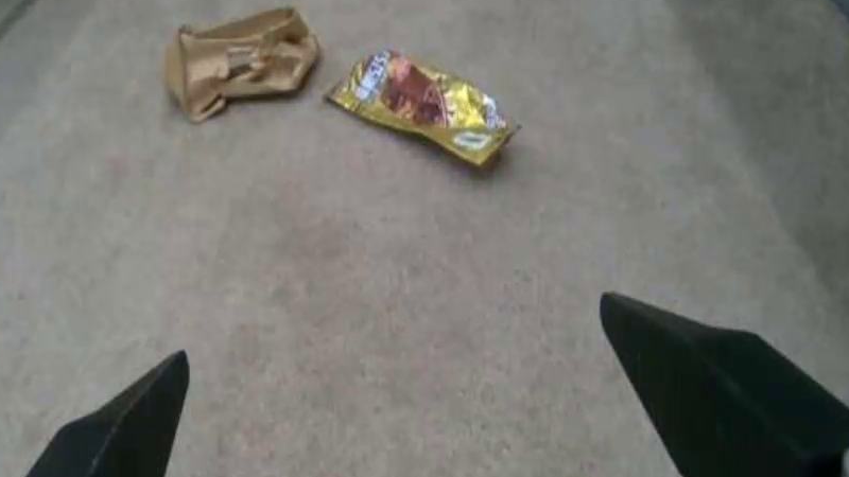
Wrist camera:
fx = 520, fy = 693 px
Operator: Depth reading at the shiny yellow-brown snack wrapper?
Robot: 508 millimetres.
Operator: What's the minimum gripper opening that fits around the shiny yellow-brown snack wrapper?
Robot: 62 millimetres.
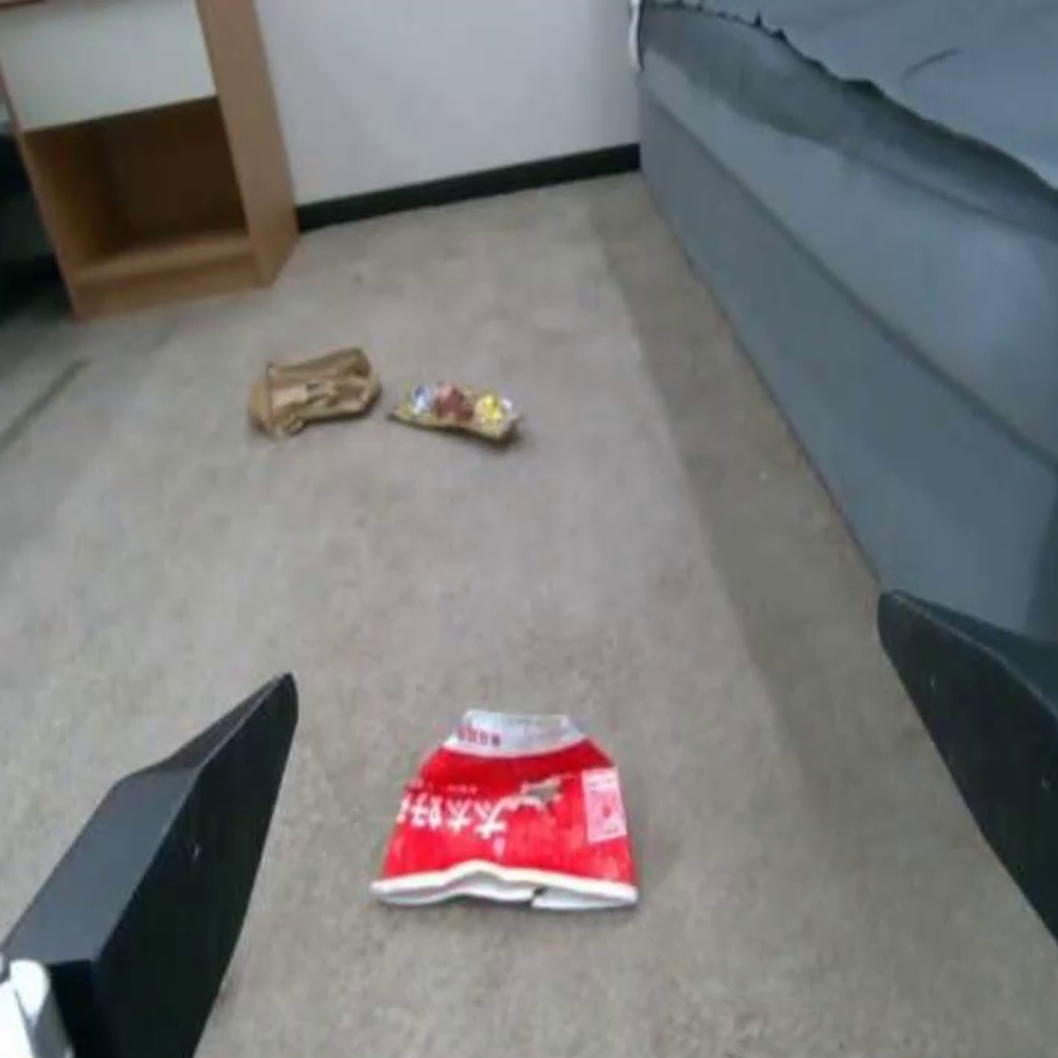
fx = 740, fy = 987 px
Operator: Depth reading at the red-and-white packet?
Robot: 486 millimetres.
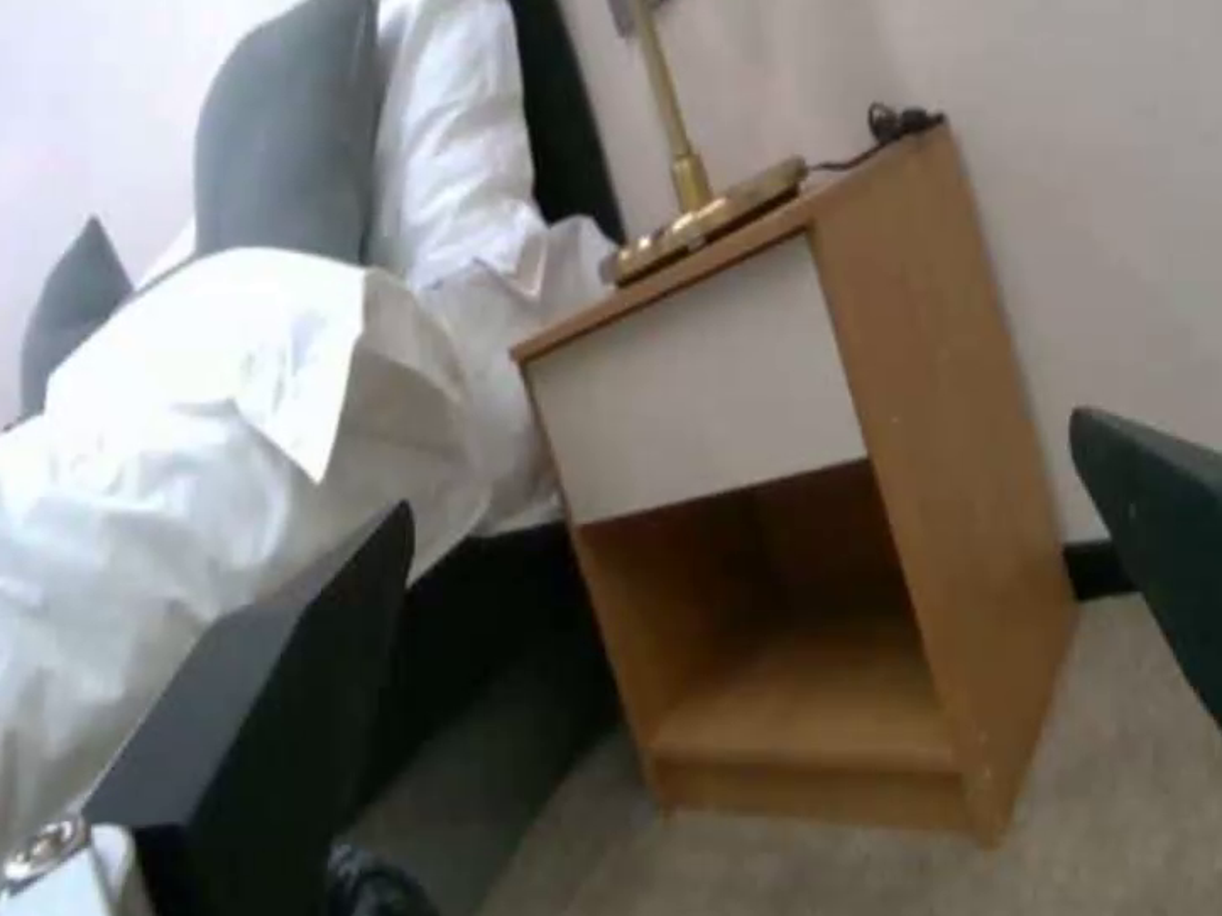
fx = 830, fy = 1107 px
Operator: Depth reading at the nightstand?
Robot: 689 millimetres.
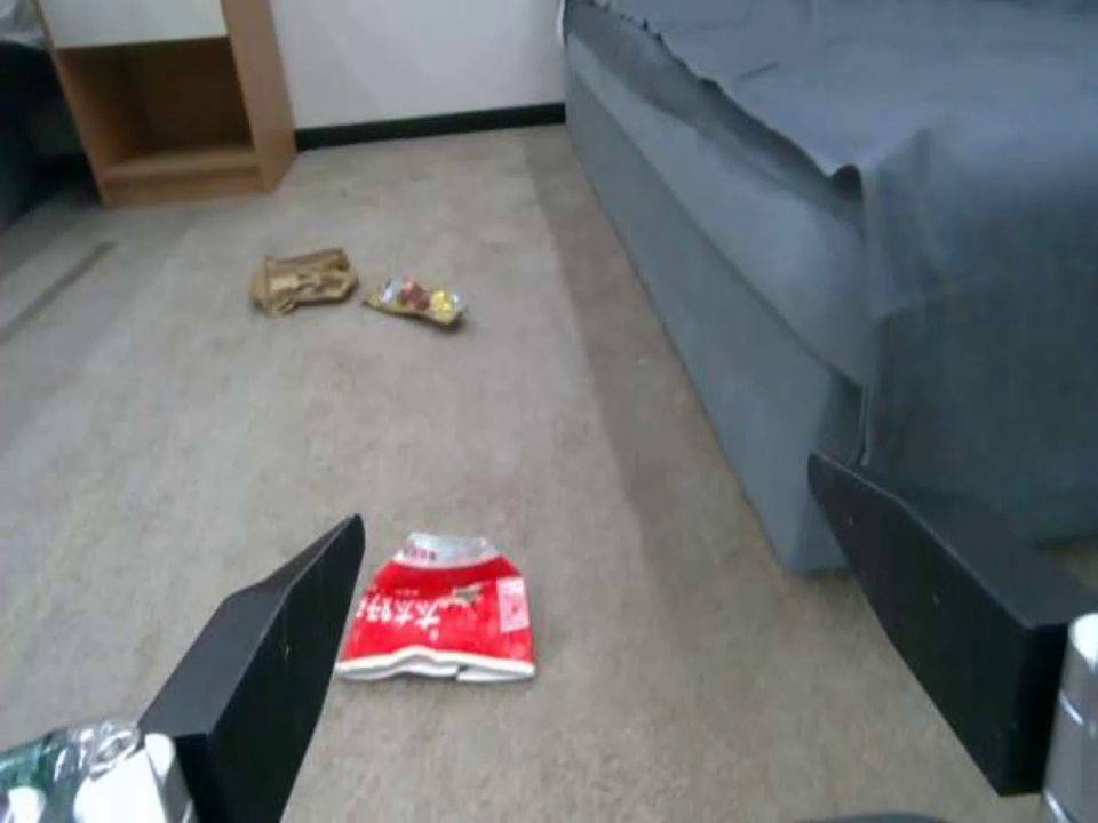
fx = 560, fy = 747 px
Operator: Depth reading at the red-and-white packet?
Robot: 496 millimetres.
